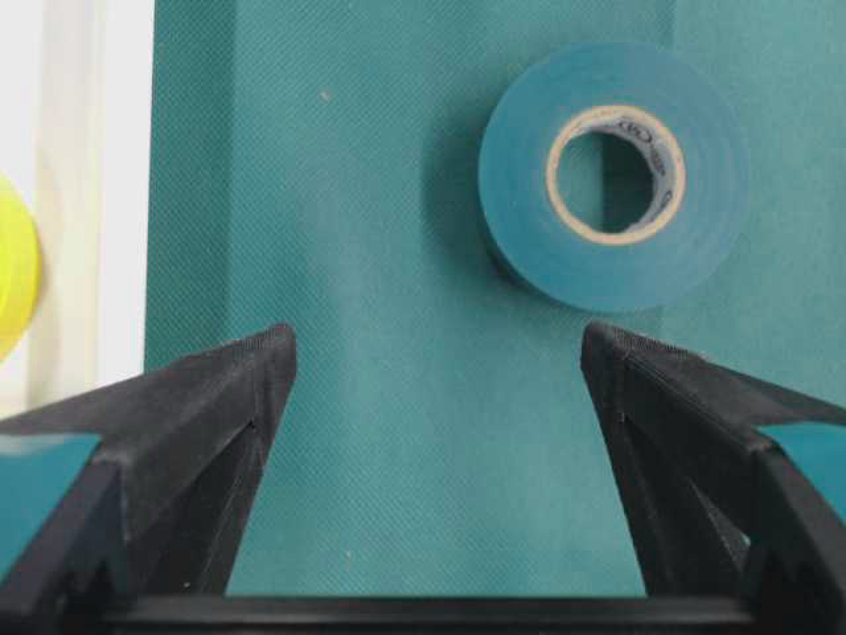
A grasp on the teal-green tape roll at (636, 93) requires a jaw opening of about 0.07 meters.
